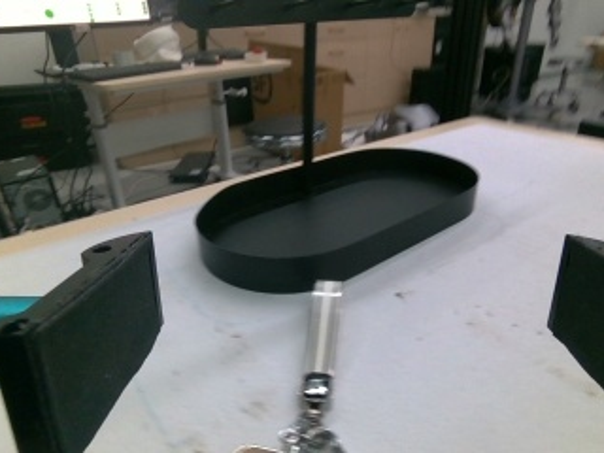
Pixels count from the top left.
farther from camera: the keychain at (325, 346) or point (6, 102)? point (6, 102)
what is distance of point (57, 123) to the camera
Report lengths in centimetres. 233.0 centimetres
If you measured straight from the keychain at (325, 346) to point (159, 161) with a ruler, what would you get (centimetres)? 253.9 centimetres
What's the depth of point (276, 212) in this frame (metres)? 0.411 metres
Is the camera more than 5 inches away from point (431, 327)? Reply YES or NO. YES
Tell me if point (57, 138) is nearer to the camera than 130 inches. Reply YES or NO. YES
